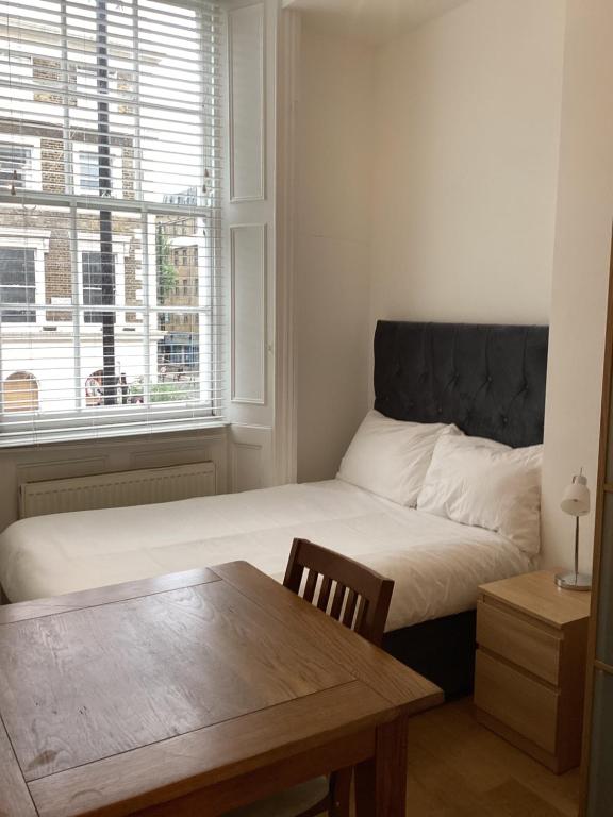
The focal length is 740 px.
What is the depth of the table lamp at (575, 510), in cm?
239.4
